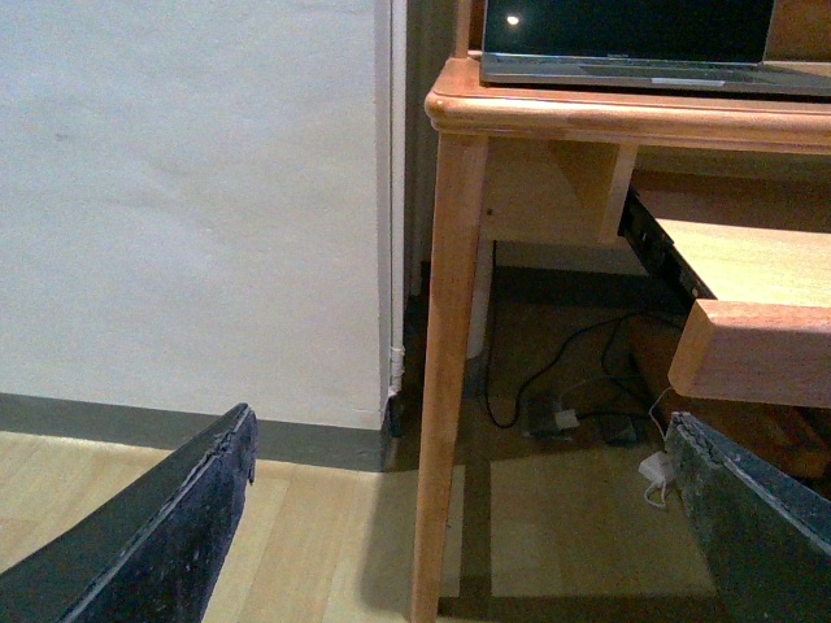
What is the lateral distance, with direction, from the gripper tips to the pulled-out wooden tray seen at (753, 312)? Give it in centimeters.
right: 14.7
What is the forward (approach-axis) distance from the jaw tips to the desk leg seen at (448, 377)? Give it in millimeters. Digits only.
334
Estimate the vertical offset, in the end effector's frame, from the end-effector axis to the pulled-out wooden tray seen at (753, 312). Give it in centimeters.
down: 4.6
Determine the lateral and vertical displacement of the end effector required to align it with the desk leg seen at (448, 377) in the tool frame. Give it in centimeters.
right: 2.5, then down: 23.4
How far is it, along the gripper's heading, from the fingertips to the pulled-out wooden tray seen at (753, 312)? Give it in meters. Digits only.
0.128
